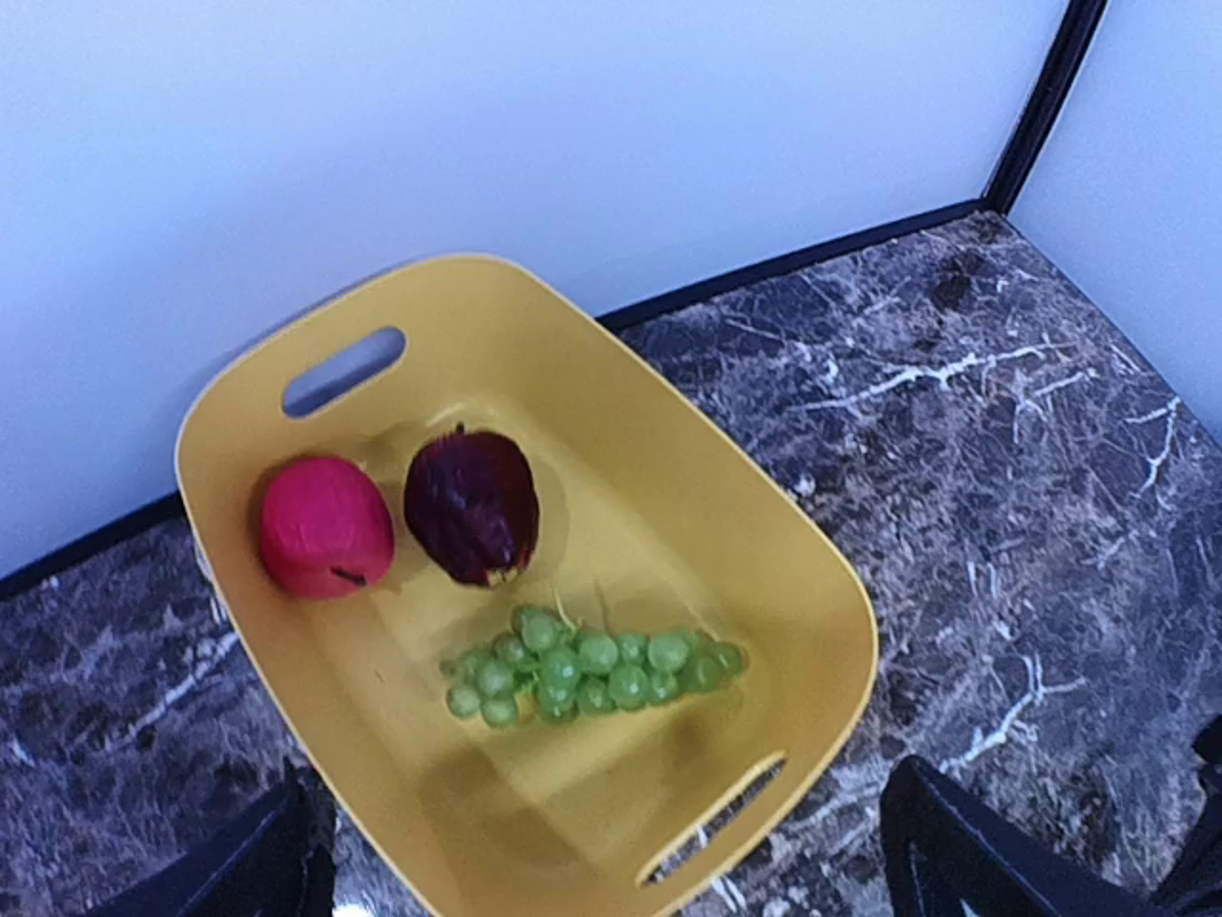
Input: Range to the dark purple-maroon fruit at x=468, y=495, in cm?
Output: It's 31.4 centimetres away.
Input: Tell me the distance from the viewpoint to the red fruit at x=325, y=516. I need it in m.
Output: I'd say 0.309 metres.
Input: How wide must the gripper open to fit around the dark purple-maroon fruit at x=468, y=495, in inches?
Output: Best guess: 2.7 inches.
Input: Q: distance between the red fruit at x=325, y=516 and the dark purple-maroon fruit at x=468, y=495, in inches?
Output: That's roughly 2.9 inches.
